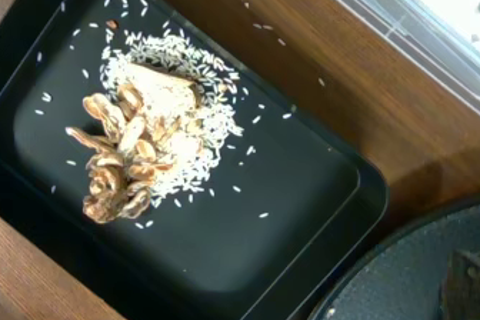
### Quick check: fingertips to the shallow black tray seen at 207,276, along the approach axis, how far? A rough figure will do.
0.19 metres

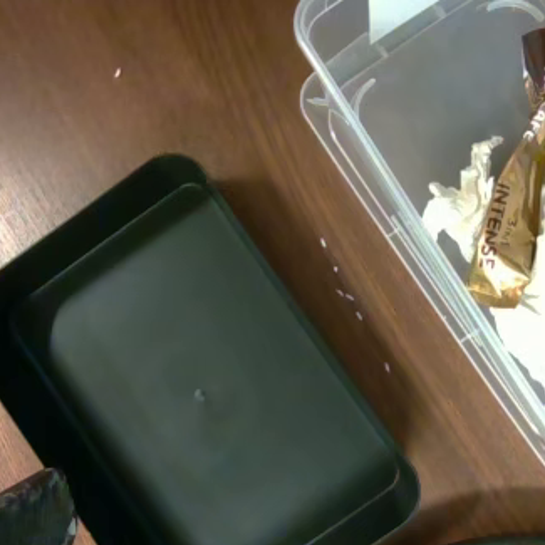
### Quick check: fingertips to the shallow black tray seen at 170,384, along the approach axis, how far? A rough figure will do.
0.24 metres

